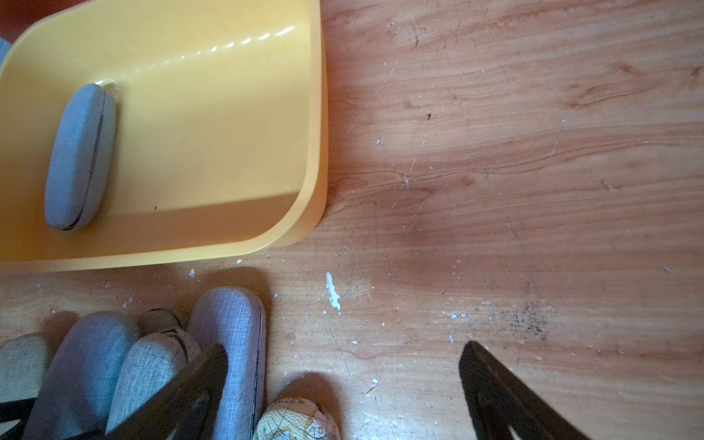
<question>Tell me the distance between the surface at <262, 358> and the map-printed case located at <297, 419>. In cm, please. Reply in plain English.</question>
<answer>About 5.4 centimetres, straight-line.</answer>
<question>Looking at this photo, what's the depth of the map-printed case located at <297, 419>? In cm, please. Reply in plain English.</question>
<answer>About 16.2 centimetres from the camera.</answer>
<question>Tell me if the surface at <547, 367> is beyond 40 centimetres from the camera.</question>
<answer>no</answer>
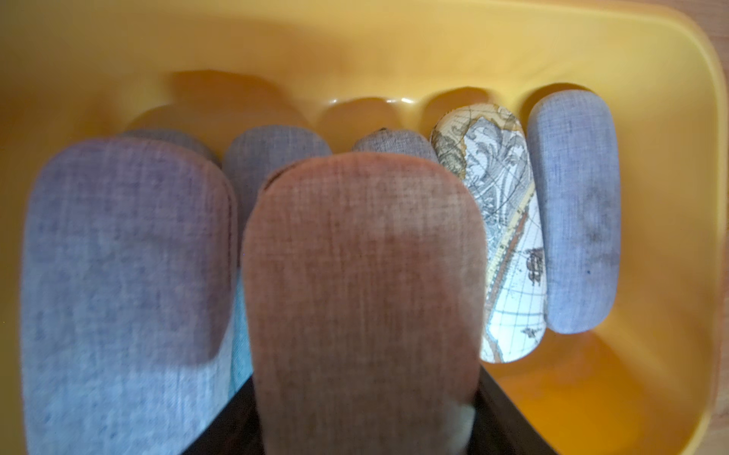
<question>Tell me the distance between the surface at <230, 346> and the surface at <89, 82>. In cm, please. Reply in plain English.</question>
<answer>About 13.0 centimetres, straight-line.</answer>
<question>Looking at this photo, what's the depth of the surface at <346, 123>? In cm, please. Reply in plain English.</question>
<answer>About 16.6 centimetres from the camera.</answer>
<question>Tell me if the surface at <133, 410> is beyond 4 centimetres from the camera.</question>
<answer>yes</answer>
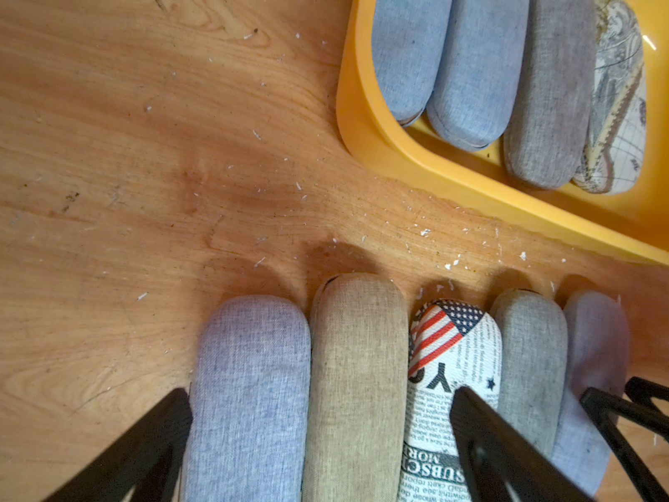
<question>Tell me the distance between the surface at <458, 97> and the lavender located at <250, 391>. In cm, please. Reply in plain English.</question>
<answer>About 20.3 centimetres, straight-line.</answer>
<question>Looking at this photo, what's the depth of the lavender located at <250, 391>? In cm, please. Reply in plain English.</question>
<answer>About 14.2 centimetres from the camera.</answer>
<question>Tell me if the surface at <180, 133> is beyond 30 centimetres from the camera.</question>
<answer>no</answer>
